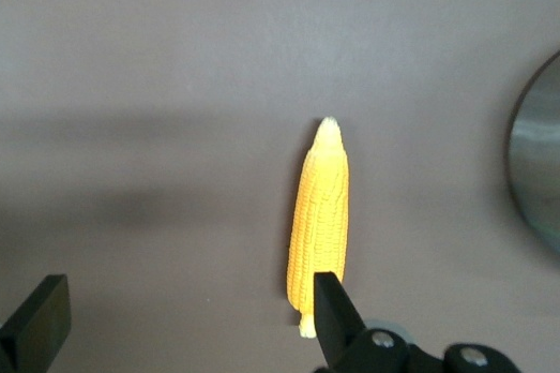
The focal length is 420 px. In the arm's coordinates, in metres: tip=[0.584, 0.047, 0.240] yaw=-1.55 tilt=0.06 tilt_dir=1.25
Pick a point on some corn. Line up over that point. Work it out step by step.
Corn: at (320, 214)
Where the gripper would land: (219, 168)
Error right in the image ≈ 0.089 m
Error up in the image ≈ -0.037 m
Image right, in the arm's axes = (cos(yaw), sin(yaw)) = (cos(-1.55), sin(-1.55)) = (0.021, -1.000)
Image up, in the arm's axes = (-sin(yaw), cos(yaw)) = (1.000, 0.021)
Move = error right · image right + error up · image up = 0.089 · (0.021, -1.000) + (-0.037) · (1.000, 0.021) = (-0.035, -0.090) m
Goal = tip + move = (0.584, 0.047) + (-0.035, -0.090) = (0.549, -0.043) m
Length of the move = √((-0.035)² + (-0.090)²) = 0.097 m
Lined up already (within 0.02 m)? 0.097 ≥ 0.02, so no
